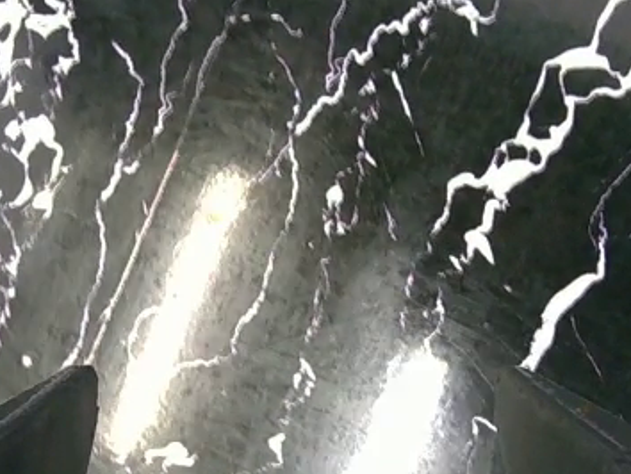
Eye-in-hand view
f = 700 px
Prompt: Depth estimate for the spot at column 464, row 70, please.
A) 0.12m
B) 0.26m
C) 0.03m
D) 0.06m
Response: B) 0.26m

Prompt: Estimate depth: the spot at column 592, row 286.
A) 0.44m
B) 0.25m
C) 0.78m
D) 0.14m
Response: B) 0.25m

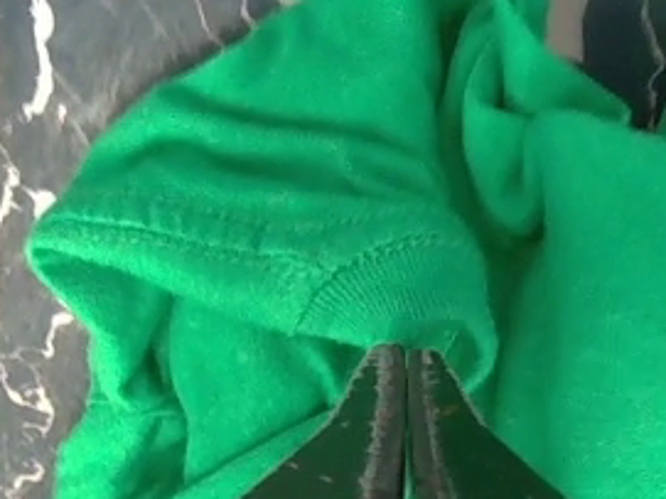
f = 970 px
Prompt: Depth estimate for the spot at column 202, row 165, please.
A) 0.18m
B) 0.07m
C) 0.11m
D) 0.04m
Response: A) 0.18m

Prompt: Estimate depth: the spot at column 45, row 28.
A) 0.20m
B) 0.10m
C) 0.05m
D) 0.39m
Response: A) 0.20m

